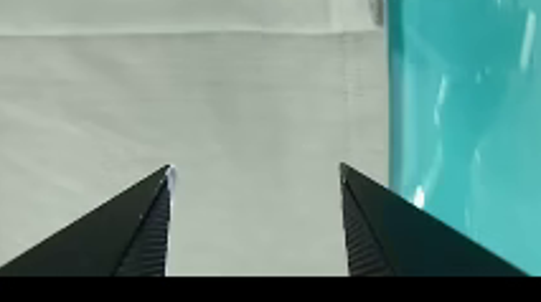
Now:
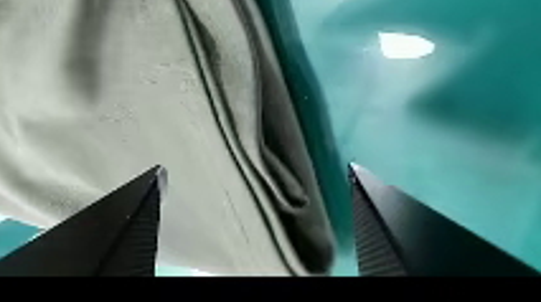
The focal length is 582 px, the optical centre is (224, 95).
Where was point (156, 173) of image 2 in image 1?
on the gripper
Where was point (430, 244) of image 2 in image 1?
on the gripper
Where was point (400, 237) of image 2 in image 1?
on the gripper
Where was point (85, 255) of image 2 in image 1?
on the gripper
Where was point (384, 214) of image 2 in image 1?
on the gripper
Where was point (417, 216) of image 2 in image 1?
on the gripper
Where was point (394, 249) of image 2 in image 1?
on the gripper
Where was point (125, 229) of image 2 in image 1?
on the gripper
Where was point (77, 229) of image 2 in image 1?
on the gripper
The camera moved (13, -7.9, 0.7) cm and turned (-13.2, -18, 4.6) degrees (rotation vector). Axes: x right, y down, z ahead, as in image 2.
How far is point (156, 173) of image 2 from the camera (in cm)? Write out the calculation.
Same point in image 1: it moves with the camera, so can't triangulate
Depth by eye ≈ 16.0 cm
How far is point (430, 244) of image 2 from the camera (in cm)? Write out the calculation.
Same point in image 1: it moves with the camera, so can't triangulate
Depth by eye ≈ 11.4 cm
